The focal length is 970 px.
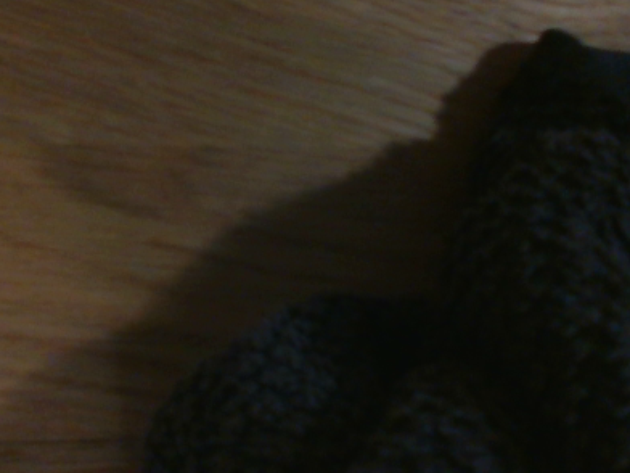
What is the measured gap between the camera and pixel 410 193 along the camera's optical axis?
0.183m

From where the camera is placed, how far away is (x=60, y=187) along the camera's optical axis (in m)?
0.170

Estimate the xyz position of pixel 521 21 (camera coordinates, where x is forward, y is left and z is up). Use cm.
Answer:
(19.3, -4.0, 4.2)

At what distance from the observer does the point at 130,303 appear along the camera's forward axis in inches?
6.67

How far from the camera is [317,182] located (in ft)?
0.589

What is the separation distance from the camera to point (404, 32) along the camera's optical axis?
188 mm

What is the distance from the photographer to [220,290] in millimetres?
173

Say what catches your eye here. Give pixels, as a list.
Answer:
- fuzzy cloth (550, 357)

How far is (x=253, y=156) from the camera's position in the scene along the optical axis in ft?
0.584

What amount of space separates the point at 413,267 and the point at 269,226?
0.028m

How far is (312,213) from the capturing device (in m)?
0.178

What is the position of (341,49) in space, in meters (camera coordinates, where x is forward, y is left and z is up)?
(0.185, -0.005, 0.036)

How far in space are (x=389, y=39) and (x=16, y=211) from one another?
0.077 metres

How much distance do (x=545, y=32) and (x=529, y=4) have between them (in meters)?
0.011

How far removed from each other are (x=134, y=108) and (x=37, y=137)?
0.018m
